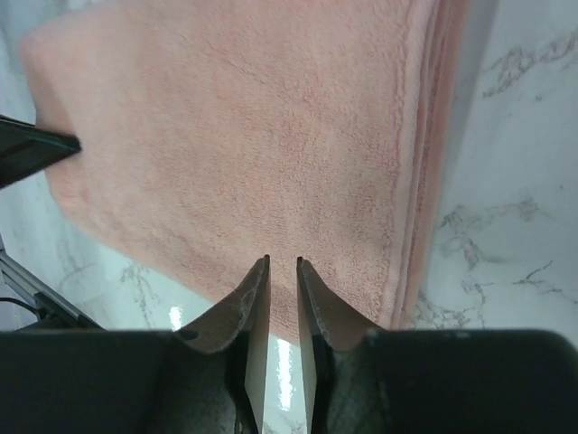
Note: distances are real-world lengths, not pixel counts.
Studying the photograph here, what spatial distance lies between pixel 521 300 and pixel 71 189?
36.2cm

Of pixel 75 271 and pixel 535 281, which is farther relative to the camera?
pixel 75 271

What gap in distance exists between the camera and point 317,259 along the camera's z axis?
0.610 ft

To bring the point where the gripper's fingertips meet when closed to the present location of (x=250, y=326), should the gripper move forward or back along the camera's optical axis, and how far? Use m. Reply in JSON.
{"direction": "back", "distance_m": 0.070}

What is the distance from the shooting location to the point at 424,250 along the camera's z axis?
167 mm

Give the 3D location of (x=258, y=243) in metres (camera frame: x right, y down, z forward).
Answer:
(-0.017, 0.015, 0.207)

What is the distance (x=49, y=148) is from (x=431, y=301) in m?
0.327

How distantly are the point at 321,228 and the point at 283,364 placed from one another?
0.125 meters

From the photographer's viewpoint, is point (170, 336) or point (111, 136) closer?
point (170, 336)

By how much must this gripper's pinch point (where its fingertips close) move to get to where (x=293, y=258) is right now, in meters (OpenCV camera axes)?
(0.005, 0.001, 0.046)

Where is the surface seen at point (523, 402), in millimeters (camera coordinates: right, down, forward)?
(21, 16, 30)

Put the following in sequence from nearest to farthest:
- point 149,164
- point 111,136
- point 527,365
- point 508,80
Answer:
point 527,365
point 508,80
point 149,164
point 111,136

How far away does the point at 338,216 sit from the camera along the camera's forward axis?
17.3 cm

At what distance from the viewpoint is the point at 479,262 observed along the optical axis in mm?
153

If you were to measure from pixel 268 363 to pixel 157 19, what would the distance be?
24.0 cm

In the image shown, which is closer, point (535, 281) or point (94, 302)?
point (535, 281)

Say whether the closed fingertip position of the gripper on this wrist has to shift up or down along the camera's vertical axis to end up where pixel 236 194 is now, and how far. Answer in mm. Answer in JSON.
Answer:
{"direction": "up", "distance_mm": 34}

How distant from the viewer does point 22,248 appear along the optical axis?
0.589 meters

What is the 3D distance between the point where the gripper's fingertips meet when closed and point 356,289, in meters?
0.048

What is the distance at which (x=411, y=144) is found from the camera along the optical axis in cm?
14.4

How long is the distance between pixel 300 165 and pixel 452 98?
7.3 cm

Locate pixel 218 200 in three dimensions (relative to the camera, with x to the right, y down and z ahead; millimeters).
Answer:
(-43, -11, 218)

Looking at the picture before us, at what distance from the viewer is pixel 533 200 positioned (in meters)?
0.135

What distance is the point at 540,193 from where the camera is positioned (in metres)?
0.133

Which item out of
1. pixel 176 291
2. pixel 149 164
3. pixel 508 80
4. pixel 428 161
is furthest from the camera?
pixel 176 291

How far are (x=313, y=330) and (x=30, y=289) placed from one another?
0.725 metres

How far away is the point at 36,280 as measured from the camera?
588 millimetres
